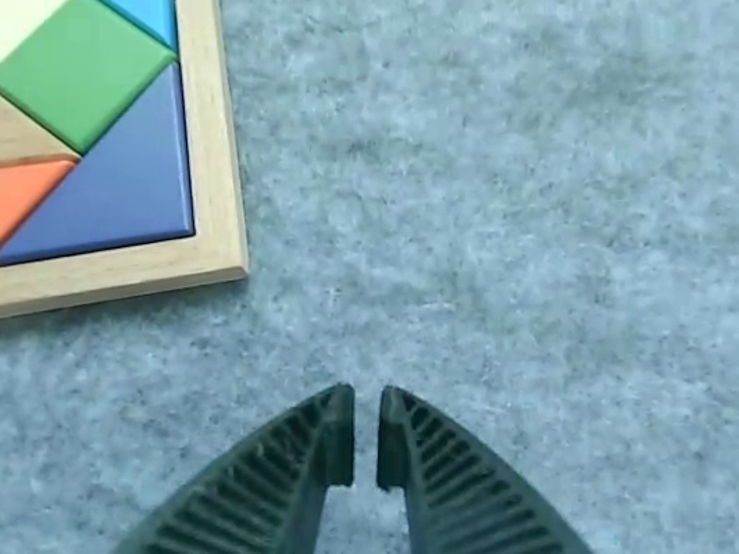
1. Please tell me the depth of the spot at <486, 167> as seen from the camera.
Somewhere near 16.4 centimetres.
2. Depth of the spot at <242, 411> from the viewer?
I'd say 15.1 centimetres.
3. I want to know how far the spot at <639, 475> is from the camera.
Around 14.2 centimetres.
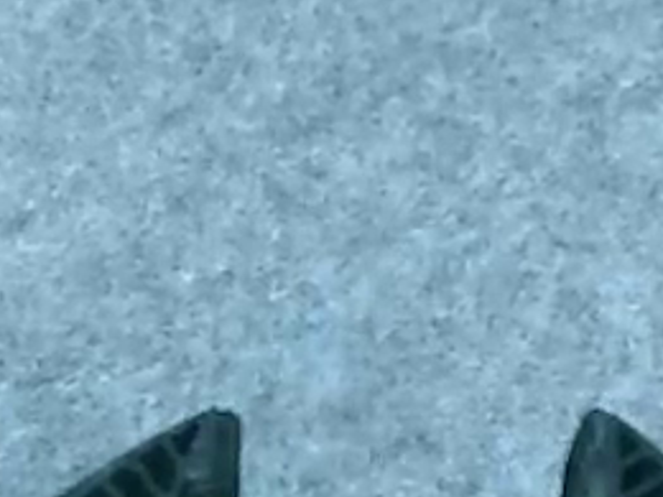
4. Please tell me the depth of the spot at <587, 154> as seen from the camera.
Somewhere near 16.2 centimetres.
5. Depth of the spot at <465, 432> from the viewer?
I'd say 16.8 centimetres.
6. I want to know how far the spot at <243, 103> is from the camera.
Around 16.3 centimetres.
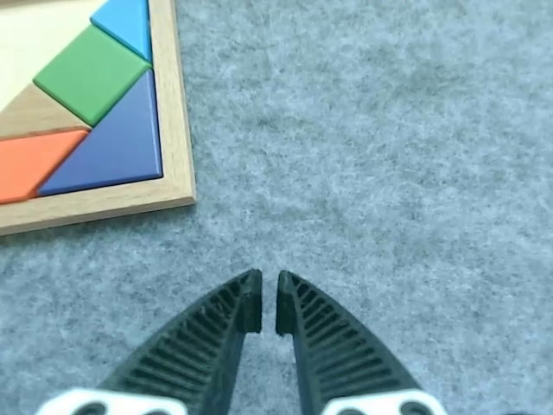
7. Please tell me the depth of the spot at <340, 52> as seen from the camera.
Somewhere near 17.5 centimetres.
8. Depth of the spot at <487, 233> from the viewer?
I'd say 15.4 centimetres.
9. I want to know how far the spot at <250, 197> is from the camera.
Around 15.8 centimetres.
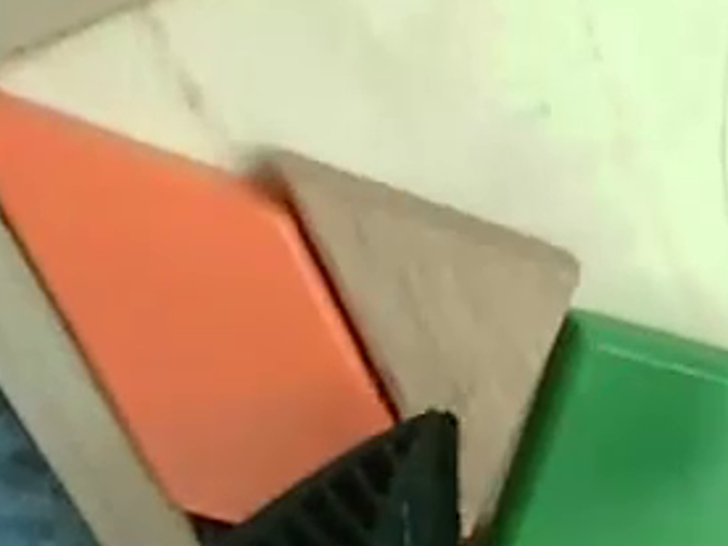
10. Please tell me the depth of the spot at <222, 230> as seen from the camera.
Somewhere near 13.6 centimetres.
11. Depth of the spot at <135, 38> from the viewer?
I'd say 13.3 centimetres.
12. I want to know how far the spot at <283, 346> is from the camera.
Around 14.1 centimetres.
